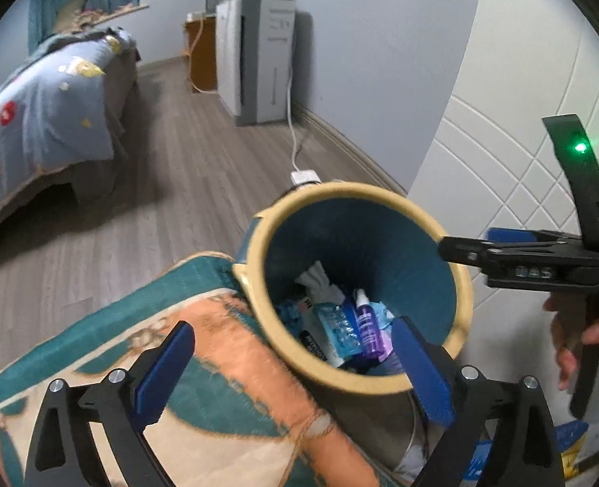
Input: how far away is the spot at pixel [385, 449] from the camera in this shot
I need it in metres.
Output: 0.326 metres
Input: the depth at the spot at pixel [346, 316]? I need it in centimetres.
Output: 39.4 centimetres
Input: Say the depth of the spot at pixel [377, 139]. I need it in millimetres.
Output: 688 millimetres
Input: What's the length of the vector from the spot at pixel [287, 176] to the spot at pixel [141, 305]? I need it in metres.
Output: 0.629 metres
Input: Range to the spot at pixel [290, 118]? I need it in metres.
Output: 0.978 metres
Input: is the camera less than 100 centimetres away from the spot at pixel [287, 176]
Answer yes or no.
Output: yes
